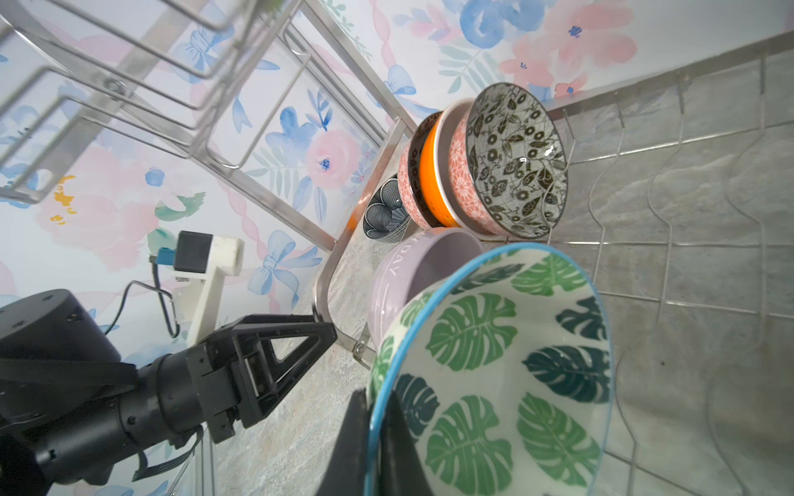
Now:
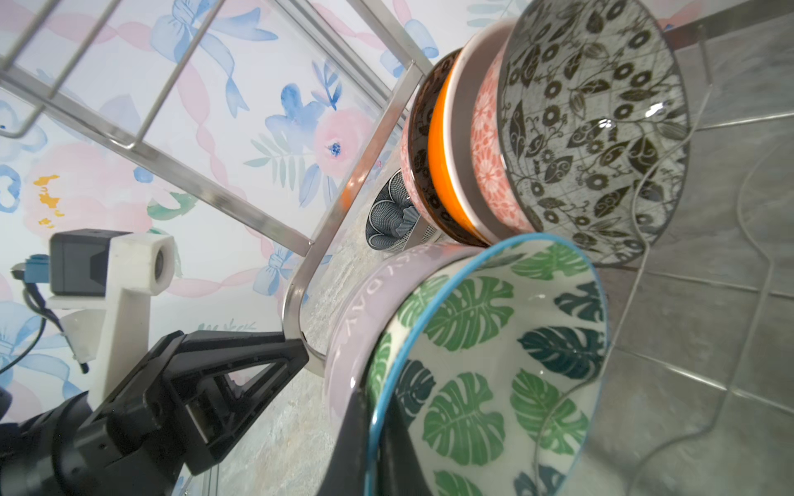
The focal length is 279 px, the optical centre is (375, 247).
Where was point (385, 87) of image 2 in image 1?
[369, 114]
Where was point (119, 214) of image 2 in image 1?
[128, 213]
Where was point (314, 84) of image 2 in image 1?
[308, 108]
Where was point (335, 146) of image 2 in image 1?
[325, 162]
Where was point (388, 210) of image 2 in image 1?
[380, 211]
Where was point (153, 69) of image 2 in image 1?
[170, 87]
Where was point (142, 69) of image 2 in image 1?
[160, 86]
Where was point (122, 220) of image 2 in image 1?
[130, 219]
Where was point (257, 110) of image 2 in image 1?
[259, 128]
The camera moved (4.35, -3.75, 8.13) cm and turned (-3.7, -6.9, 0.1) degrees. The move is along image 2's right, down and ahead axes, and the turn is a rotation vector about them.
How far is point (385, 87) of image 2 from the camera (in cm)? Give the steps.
In image 1: (369, 114)
Lens distortion: small, but non-square pixels can throw off triangulation
Depth by eye: about 56.7 cm
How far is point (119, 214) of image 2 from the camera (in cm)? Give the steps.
In image 1: (128, 213)
Lens distortion: small
With the camera's turn undone = (128, 213) rotated by (3.7, 6.9, -0.1) degrees = (180, 199)
Parallax in x = 180 - 119 = 61 px
Pixels from centre = 180 - 375 = -195 px
Depth = (focal length * move right - pixels from centre * move ahead) / parallax = (279 * 4.35 - (-195) * 8.13) / 61 = (1213.65 - (-1585.35)) / 61 = 2799 / 61 = 45.9 cm
